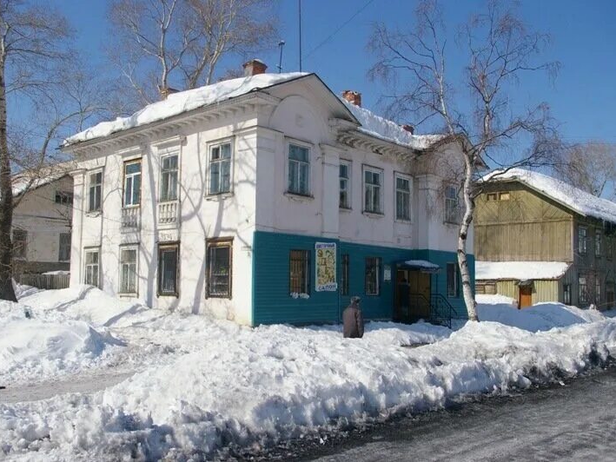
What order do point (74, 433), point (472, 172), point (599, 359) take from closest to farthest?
point (74, 433) < point (599, 359) < point (472, 172)

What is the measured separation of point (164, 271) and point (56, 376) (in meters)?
9.61

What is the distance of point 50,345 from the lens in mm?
13471

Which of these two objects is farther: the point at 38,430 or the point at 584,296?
the point at 584,296

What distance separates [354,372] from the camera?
30.3 feet

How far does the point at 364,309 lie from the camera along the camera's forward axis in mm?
23321

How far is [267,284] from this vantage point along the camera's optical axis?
19.1 metres

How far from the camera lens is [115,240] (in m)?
23.7

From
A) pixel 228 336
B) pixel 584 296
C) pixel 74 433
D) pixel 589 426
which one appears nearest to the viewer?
pixel 74 433

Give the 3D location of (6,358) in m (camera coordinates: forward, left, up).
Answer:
(12.75, 5.91, -2.50)

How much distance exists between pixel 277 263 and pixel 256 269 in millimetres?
898

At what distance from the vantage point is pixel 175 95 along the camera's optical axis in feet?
77.4

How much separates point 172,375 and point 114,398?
2.52ft

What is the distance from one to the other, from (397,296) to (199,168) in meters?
9.12

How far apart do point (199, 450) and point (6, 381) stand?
21.7 feet

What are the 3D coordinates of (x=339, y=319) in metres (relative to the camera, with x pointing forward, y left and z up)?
(21.61, -1.03, -2.92)

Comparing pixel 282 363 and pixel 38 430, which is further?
pixel 282 363

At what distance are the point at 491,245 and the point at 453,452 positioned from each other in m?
35.6

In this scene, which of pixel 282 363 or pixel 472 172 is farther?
pixel 472 172

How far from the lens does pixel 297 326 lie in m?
19.9

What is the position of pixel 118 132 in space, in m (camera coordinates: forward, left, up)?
(23.24, 6.76, 3.52)

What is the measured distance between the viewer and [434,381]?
10085mm

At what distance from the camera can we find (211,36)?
3585 cm
